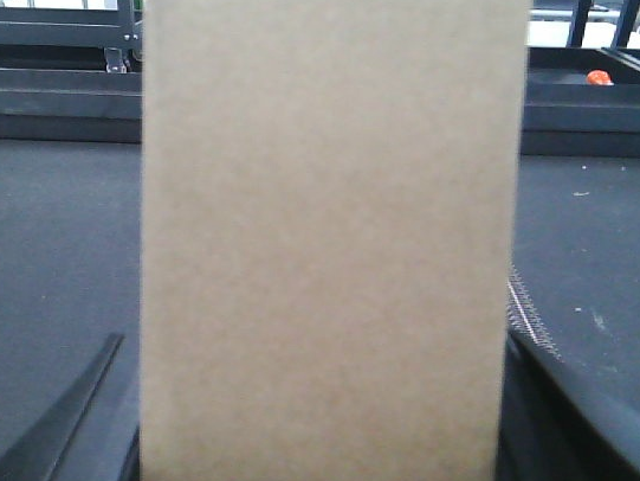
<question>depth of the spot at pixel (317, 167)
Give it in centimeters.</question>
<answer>7.5cm.</answer>
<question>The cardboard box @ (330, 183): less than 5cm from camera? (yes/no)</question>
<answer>No.</answer>
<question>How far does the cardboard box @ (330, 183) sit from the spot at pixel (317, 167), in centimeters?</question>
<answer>0.3cm.</answer>
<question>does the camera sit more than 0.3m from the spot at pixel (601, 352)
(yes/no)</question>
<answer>Yes.</answer>
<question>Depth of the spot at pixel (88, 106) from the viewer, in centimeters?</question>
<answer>92.2cm.</answer>
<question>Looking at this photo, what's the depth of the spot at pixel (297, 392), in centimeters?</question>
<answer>8.3cm.</answer>
